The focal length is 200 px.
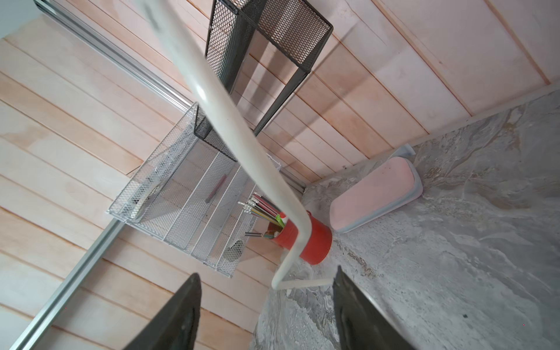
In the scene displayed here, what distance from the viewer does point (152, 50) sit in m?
0.541

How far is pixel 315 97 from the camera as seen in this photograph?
44.2 centimetres

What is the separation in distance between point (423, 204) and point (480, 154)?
0.303 feet

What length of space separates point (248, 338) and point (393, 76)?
69.0 centimetres

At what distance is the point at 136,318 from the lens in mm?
467

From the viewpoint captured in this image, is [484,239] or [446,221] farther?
[446,221]

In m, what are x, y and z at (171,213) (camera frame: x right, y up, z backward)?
(-0.252, -0.100, -0.509)

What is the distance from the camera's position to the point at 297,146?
23.30 inches

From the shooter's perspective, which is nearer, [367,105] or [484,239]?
[484,239]

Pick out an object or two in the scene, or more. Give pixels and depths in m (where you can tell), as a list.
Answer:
- red pencil cup (318, 240): 0.420 m
- cord (230, 120)
- pink case (376, 194): 0.342 m

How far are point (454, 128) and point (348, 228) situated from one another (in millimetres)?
236

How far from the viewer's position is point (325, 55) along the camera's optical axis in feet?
1.205

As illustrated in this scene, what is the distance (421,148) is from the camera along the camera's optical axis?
0.358 metres

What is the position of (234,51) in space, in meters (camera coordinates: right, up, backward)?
(-0.051, 0.165, -0.286)

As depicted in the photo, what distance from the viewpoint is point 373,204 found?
341 mm

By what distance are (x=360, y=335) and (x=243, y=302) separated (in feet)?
1.959

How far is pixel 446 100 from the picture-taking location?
327mm

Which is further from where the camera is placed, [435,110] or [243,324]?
[243,324]
